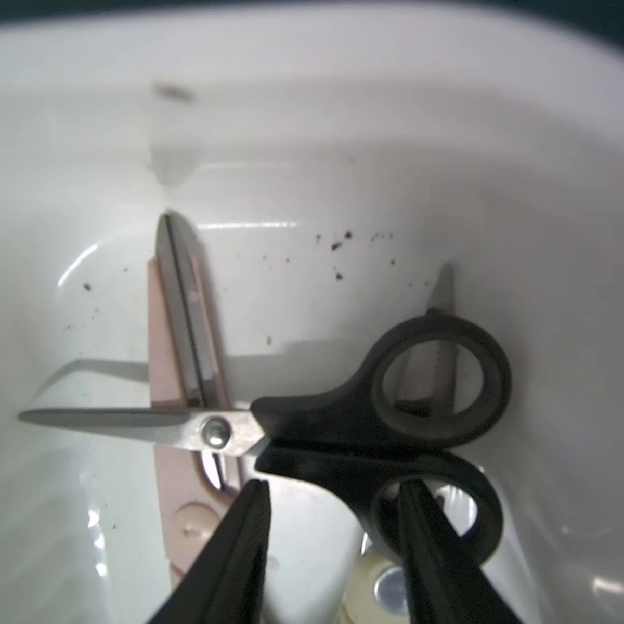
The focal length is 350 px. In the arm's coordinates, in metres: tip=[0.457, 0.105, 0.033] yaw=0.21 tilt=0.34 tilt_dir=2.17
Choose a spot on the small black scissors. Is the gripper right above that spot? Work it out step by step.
Small black scissors: pixel (353, 427)
Where the gripper would land: (341, 474)
Error right in the picture ~ 0.004 m
Error up in the picture ~ 0.026 m
Picture right, in the arm's axes = (cos(yaw), sin(yaw)) = (cos(0.21), sin(0.21)) = (0.978, 0.208)
Picture up, in the arm's axes = (-sin(yaw), cos(yaw)) = (-0.208, 0.978)
Move = error right * picture right + error up * picture up = 0.004 * (0.978, 0.208) + 0.026 * (-0.208, 0.978) = (-0.001, 0.026) m
New position = tip + move = (0.457, 0.105) + (-0.001, 0.026) = (0.456, 0.131) m
Distance to move = sqrt((-0.001)**2 + 0.026**2) = 0.026 m
Lined up (within 0.02 m)? 0.026 >= 0.02, so no
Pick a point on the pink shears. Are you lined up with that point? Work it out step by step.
Pink shears: pixel (160, 346)
Where the gripper would land: (341, 474)
Error right in the picture ~ -0.050 m
Error up in the picture ~ 0.040 m
Picture right, in the arm's axes = (cos(yaw), sin(yaw)) = (cos(0.21), sin(0.21)) = (0.978, 0.208)
Picture up, in the arm's axes = (-sin(yaw), cos(yaw)) = (-0.208, 0.978)
Move = error right * picture right + error up * picture up = -0.050 * (0.978, 0.208) + 0.040 * (-0.208, 0.978) = (-0.057, 0.029) m
New position = tip + move = (0.457, 0.105) + (-0.057, 0.029) = (0.400, 0.134) m
Distance to move = sqrt((-0.057)**2 + 0.029**2) = 0.064 m
Lined up (within 0.02 m)? 0.064 >= 0.02, so no
